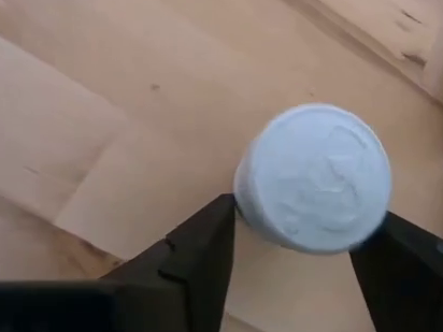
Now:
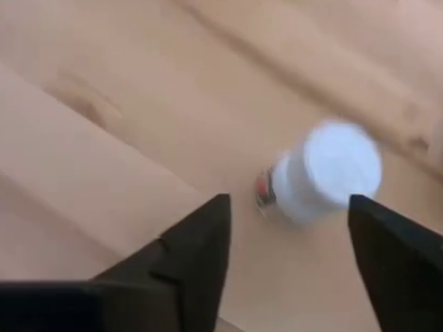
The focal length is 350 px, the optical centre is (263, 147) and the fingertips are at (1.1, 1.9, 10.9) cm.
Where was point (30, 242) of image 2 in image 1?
out of view
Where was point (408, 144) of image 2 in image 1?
[400, 59]
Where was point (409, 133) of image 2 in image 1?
[402, 47]
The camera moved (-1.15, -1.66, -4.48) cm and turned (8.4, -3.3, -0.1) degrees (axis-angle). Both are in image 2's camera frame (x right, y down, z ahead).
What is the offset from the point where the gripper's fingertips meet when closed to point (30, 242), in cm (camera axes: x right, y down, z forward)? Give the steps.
Same point in image 1: out of view, so can't triangulate
Estimated depth ≈ 15.2 cm
Right of the camera = (x - centre x) × depth / focal length = (30 - 263) × 15.2 / 350 = -10.1 cm
Down from the camera = (y - centre y) × depth / focal length = (242 - 147) × 15.2 / 350 = 4.1 cm
From the fingertips = (right, down, depth) - fingertips = (-10.1, 4.1, 15.2) - (1.1, 1.9, 10.9) = (-11.2, 2.2, 4.3) cm
If I closed now, would that point be between the fingertips? no
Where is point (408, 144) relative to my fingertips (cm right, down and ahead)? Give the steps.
Same point in image 1: (400, 59)
Lens distortion: small
Without the rotation = (400, 59) rotated by (-8.4, 3.3, 0.1) degrees = (420, 111)
Shift in y = 111 - 144 = -33 px
Pixels from centre = 111 - 147 = -36 px
Depth = (focal length × move down - pixels from centre × move ahead) / shift = (350 × (-1.66) - (-36) × (-4.48)) / (-33) = (-581 - 161.28) / (-33) = -742.28 / (-33) = 22.5 cm
Right of the camera = (x - centre x) × depth / focal length = (408 - 263) × 22.5 / 350 = 9.3 cm
Down from the camera = (y - centre y) × depth / focal length = (144 - 147) × 22.5 / 350 = -0.2 cm
From the fingertips = (right, down, depth) - fingertips = (9.3, -0.2, 22.5) - (1.1, 1.9, 10.9) = (8.2, -2.1, 11.6) cm
If I closed now, would that point be between the fingertips? no
